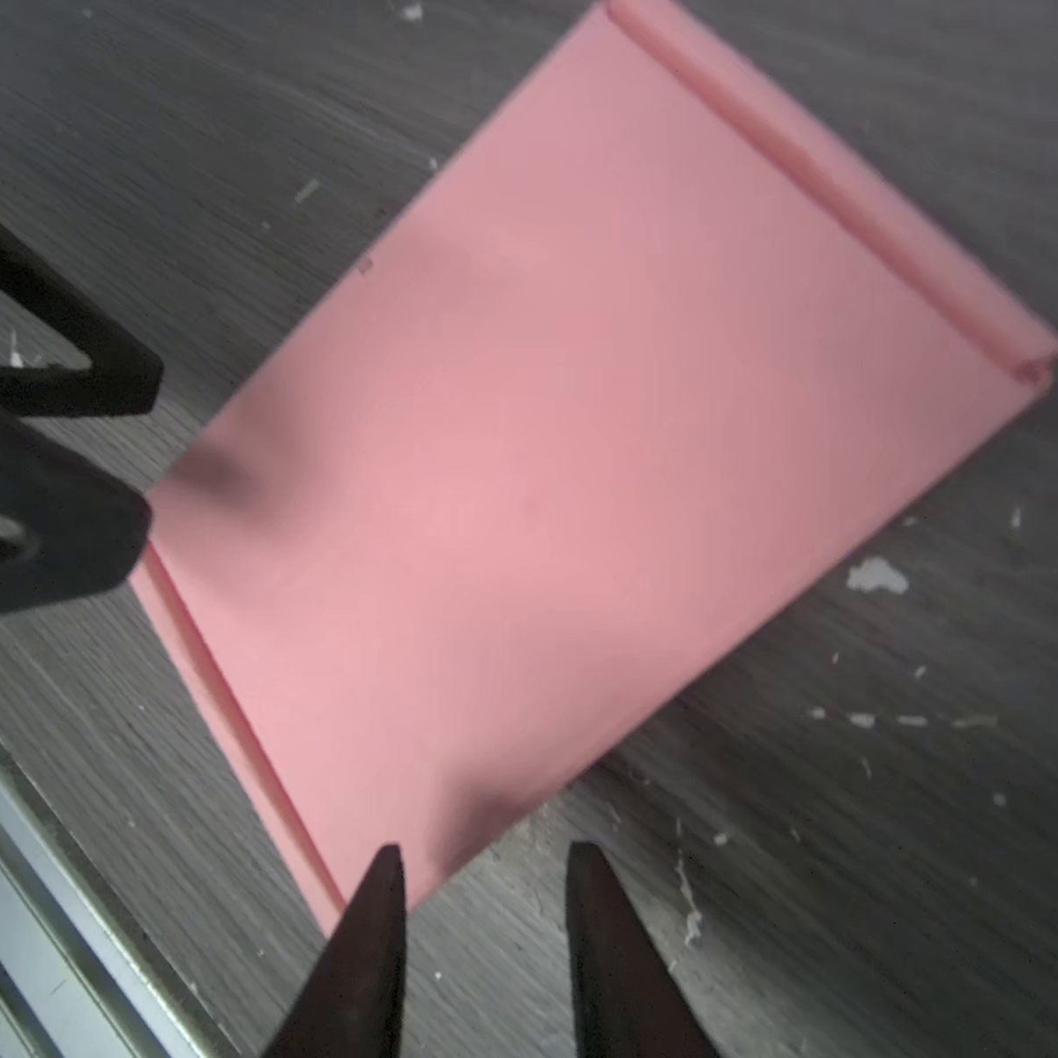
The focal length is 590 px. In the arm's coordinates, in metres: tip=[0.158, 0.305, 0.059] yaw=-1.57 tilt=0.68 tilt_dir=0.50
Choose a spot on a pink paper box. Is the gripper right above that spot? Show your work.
Pink paper box: pixel (659, 354)
Where the gripper would land: (502, 849)
Offset right in the image ≈ 0.030 m
Offset up in the image ≈ 0.080 m
Image right, in the arm's axes = (cos(yaw), sin(yaw)) = (cos(-1.57), sin(-1.57)) = (0.001, -1.000)
Image up, in the arm's axes = (-sin(yaw), cos(yaw)) = (1.000, 0.001)
Move = offset right × image right + offset up × image up = 0.030 × (0.001, -1.000) + 0.080 × (1.000, 0.001) = (0.080, -0.030) m
Target = tip + move = (0.158, 0.305) + (0.080, -0.030) = (0.238, 0.275) m
Length of the move = √(0.080² + (-0.030)²) = 0.085 m
Lined up (within 0.02 m)? 0.085 ≥ 0.02, so no
